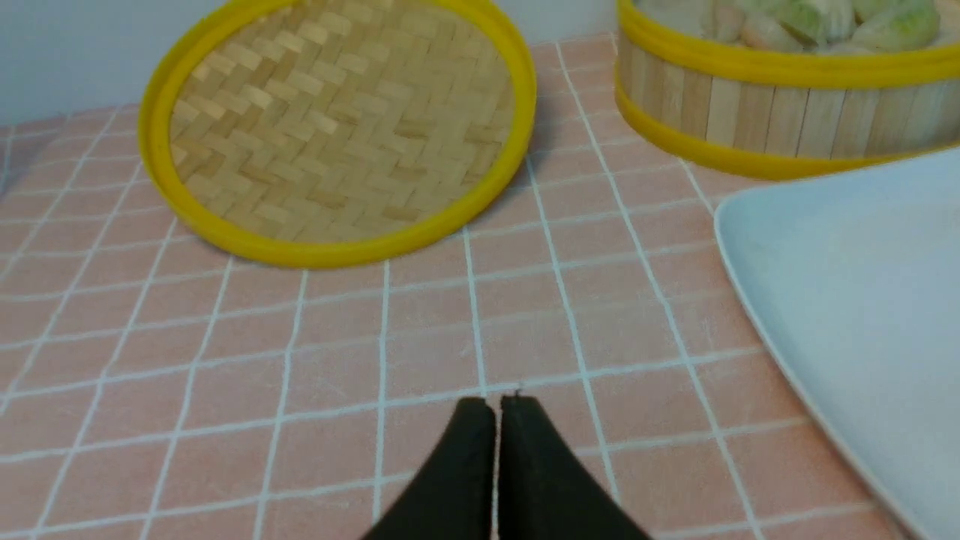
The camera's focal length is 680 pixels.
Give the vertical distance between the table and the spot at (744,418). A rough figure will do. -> It's 0 millimeters up.
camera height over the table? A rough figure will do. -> It's 244 millimeters up.
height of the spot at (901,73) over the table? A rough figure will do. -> Its height is 69 millimeters.
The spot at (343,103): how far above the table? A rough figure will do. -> It's 30 millimeters up.
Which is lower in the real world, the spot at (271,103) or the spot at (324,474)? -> The spot at (324,474) is lower.
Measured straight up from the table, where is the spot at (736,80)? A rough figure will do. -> It's 61 millimeters up.
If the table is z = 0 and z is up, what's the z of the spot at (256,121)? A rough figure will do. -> It's 34 millimeters up.
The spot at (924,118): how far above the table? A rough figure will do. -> Its height is 41 millimeters.
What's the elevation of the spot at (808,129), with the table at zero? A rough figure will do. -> Its height is 37 millimeters.
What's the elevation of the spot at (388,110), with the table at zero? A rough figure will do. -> Its height is 26 millimeters.
